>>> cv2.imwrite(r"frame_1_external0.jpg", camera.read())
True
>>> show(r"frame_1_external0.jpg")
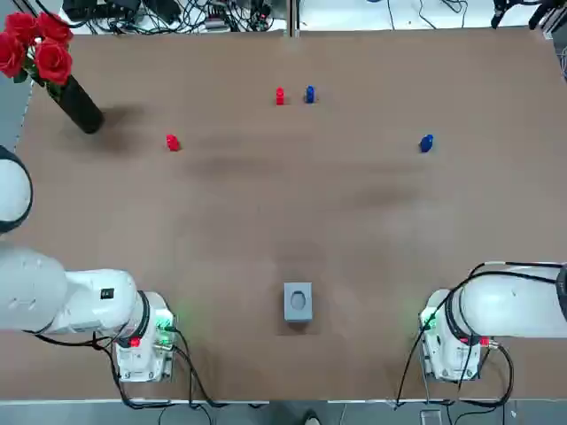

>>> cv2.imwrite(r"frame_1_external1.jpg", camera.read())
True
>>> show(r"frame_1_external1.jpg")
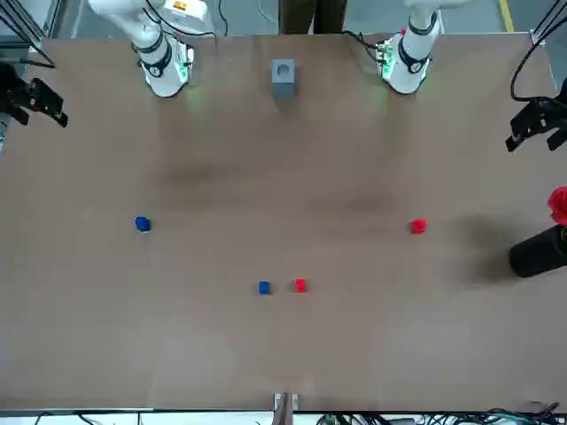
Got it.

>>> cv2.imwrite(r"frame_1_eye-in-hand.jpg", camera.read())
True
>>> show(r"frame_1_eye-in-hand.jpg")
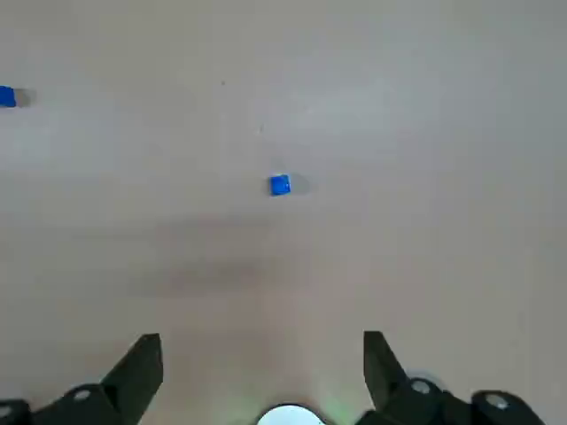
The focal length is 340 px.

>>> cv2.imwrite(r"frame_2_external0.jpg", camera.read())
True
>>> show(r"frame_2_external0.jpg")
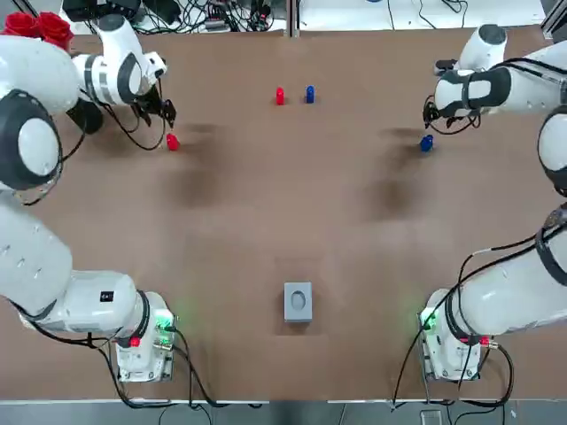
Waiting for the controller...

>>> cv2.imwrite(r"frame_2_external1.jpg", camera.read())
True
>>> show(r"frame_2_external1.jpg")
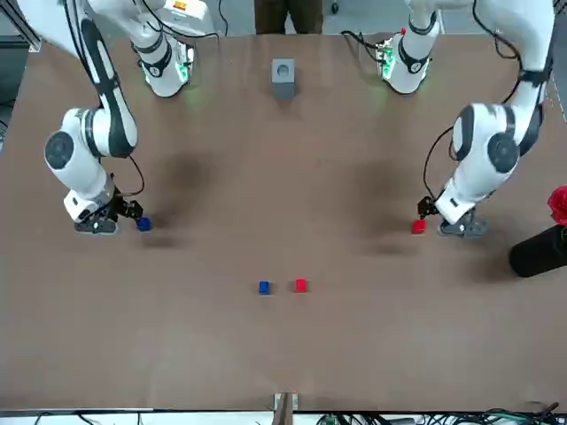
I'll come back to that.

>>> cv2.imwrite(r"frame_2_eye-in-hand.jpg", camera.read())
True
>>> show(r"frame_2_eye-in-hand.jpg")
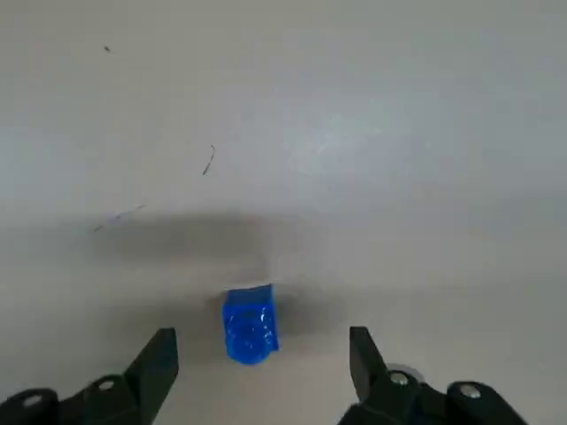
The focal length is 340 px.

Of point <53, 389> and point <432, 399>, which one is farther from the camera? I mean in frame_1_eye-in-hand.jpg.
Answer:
point <53, 389>
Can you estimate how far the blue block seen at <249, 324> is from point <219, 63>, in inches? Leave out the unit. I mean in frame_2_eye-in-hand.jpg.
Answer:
6.5
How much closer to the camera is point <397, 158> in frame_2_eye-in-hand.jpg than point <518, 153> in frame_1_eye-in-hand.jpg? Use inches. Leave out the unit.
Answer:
15.0
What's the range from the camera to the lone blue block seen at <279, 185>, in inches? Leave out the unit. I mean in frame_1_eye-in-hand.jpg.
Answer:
23.3
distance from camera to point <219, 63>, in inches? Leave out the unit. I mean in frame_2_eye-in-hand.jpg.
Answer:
8.8
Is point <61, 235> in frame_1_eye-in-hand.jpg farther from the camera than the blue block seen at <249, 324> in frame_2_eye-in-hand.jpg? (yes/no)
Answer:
Yes.
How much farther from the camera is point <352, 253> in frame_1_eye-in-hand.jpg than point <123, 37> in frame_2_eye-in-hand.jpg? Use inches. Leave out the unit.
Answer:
17.0
